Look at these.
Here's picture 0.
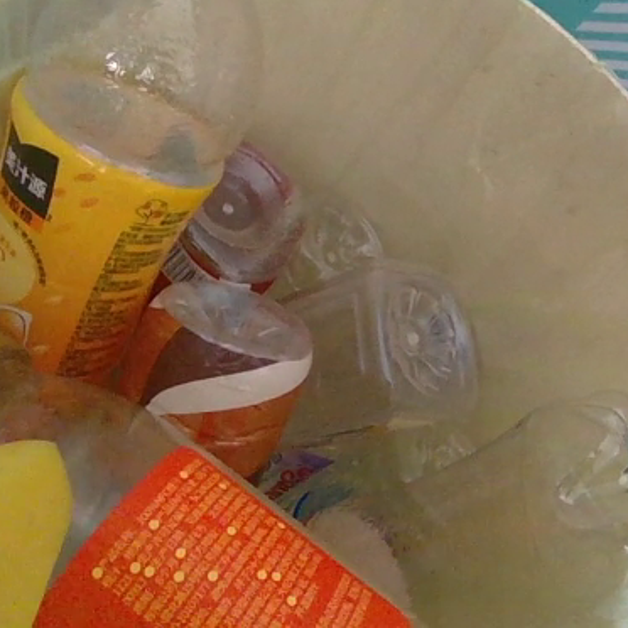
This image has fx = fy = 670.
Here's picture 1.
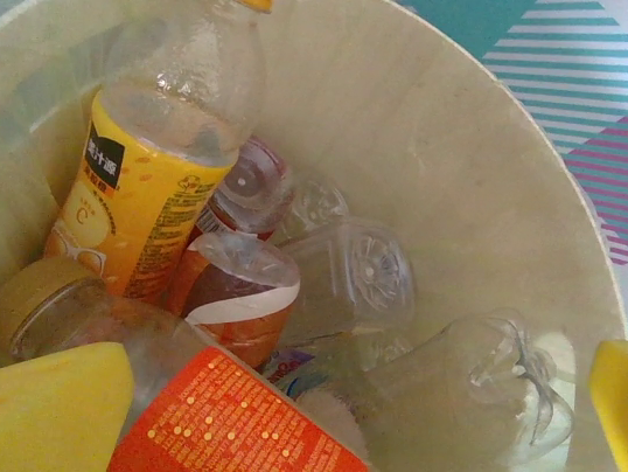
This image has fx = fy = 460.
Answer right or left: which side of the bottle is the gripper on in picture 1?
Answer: right
